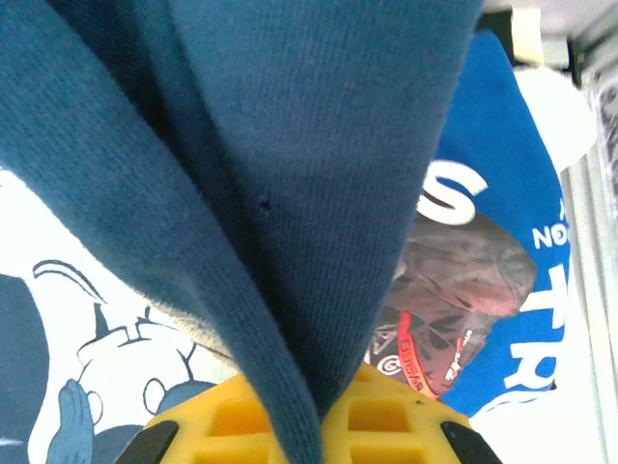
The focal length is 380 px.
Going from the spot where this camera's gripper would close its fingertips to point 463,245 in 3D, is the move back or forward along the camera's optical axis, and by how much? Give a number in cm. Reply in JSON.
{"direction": "forward", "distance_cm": 6.3}

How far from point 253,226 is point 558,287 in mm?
149

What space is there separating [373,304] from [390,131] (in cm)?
2.8

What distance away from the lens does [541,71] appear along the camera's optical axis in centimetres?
22.0

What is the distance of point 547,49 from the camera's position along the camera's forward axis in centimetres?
27.7

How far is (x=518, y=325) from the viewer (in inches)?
6.37

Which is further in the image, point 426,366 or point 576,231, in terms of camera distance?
point 576,231

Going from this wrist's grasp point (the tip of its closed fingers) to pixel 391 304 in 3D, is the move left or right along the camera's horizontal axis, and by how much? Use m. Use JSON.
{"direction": "right", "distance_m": 0.034}

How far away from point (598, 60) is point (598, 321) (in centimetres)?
19.2

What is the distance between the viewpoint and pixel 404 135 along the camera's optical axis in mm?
56

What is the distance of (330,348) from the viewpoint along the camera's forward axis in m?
0.06

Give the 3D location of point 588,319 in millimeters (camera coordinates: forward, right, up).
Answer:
(256, 191, -57)

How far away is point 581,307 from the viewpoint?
0.25 meters

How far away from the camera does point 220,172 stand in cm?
6.3

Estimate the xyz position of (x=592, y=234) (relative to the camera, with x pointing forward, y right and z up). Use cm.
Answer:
(27.0, 20.3, 0.1)

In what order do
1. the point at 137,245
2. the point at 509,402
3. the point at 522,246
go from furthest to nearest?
the point at 509,402, the point at 522,246, the point at 137,245

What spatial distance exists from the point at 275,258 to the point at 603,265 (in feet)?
0.97

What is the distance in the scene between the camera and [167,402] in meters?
0.16

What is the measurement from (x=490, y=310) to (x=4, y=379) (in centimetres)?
21.4

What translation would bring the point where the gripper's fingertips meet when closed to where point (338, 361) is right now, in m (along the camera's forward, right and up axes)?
(-0.028, 0.004, 0.014)

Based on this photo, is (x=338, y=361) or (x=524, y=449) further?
(x=524, y=449)

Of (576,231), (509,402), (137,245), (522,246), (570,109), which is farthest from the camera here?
(576,231)

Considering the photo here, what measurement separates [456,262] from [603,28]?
249 mm

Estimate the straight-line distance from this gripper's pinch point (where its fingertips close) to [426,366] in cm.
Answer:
9.2

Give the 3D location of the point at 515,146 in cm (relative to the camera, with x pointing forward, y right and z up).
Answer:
(16.1, 8.8, 3.8)

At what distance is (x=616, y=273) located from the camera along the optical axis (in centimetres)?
26.7

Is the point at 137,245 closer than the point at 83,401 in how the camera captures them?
Yes
